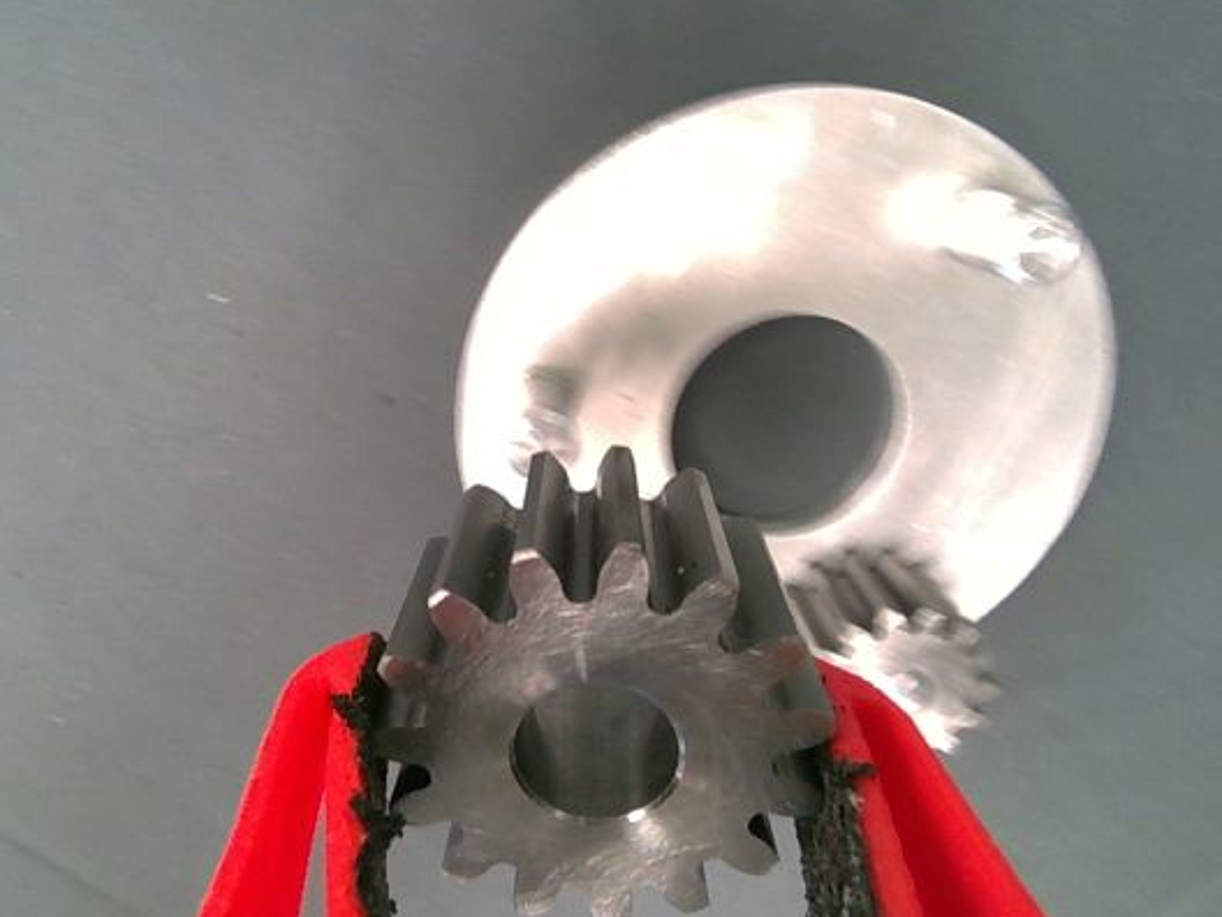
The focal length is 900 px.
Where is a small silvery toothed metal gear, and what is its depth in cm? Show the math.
Position in the image: (607, 702)
Edge pixels: (410, 765), (789, 612)
Apparent size = sqrt((789 - 410)^2 + (765 - 612)^2) = 409 px
True size: about 3.7 cm
Depth = focal length * true size / apparent size = 900 * 3.7 / 409 = 8.1 cm
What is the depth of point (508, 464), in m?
0.190
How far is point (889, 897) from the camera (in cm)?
6.8
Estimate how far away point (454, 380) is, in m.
0.191
